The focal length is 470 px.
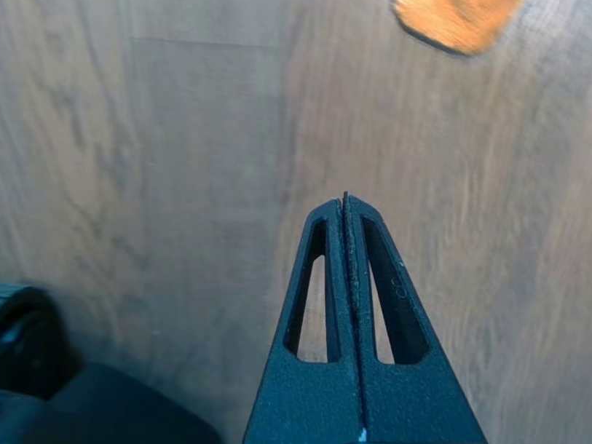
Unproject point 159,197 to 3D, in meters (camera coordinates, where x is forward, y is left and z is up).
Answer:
(0.453, 0.129, 0.024)

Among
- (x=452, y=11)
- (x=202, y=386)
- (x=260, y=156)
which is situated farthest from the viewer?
(x=202, y=386)

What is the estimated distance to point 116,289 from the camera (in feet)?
1.651

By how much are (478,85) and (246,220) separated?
0.762 feet

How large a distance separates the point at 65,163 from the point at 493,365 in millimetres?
468

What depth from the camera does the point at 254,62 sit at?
39.2cm

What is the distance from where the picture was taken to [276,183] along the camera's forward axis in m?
0.432

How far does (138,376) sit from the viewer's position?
0.550 m

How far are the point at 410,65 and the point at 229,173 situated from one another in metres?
0.181

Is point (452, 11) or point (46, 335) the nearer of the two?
point (452, 11)

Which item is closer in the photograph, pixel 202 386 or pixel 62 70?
pixel 62 70

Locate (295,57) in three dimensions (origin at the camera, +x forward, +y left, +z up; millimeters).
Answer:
(386, 0, 134)

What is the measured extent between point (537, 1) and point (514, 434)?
43.6 centimetres

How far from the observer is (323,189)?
1.406 feet

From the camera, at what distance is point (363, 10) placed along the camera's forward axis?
36.5cm

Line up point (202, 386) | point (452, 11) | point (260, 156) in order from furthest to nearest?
1. point (202, 386)
2. point (260, 156)
3. point (452, 11)

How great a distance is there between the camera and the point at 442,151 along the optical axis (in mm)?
400

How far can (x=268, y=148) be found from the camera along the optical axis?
16.53 inches

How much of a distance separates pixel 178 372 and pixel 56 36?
36.1 centimetres

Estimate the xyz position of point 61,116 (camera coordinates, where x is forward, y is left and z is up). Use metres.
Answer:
(0.434, 0.212, 0.096)

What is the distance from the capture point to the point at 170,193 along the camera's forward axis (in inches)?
17.74

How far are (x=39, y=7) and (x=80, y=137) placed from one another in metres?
0.109
